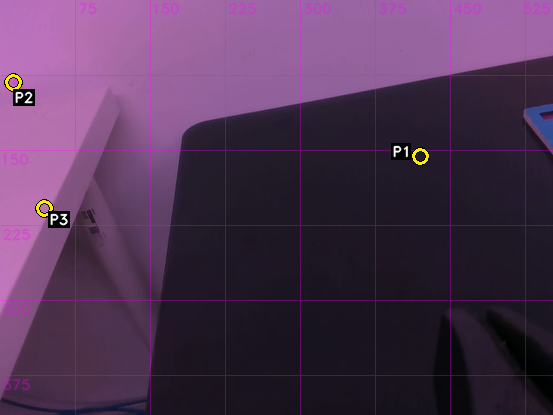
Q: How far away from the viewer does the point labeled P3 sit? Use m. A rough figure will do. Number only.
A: 0.42
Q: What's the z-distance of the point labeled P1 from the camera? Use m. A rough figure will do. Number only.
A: 0.49
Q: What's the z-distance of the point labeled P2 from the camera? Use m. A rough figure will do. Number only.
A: 0.56
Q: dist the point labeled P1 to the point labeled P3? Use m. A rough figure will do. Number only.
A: 0.33
